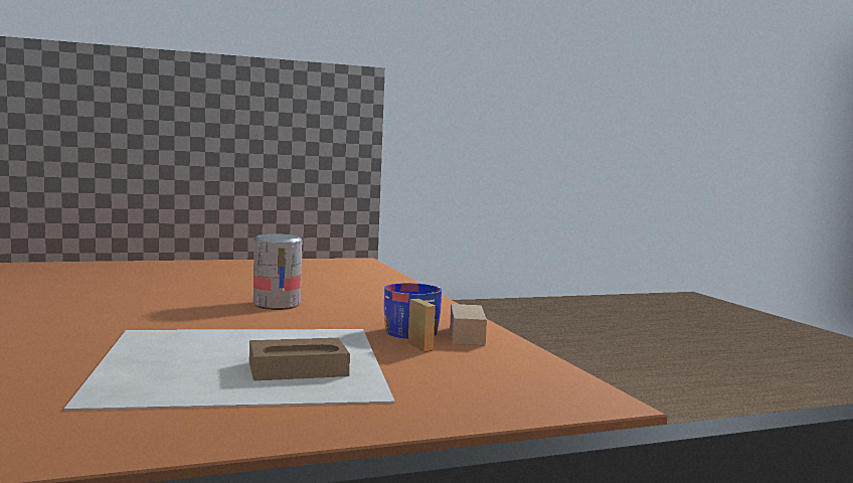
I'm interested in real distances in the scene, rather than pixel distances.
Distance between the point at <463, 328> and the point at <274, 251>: 33 centimetres
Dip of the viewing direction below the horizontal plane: 7 deg
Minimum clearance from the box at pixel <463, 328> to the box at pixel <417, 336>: 4 centimetres
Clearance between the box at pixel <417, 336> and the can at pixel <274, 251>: 25 centimetres
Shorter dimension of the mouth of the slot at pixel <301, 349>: 3 centimetres
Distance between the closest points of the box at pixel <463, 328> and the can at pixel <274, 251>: 25 centimetres
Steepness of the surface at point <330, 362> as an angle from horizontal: 90 deg
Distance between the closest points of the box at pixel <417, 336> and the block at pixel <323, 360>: 12 centimetres
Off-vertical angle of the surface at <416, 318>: 0 deg
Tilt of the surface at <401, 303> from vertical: 1 deg
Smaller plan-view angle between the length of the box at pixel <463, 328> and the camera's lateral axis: 90 deg
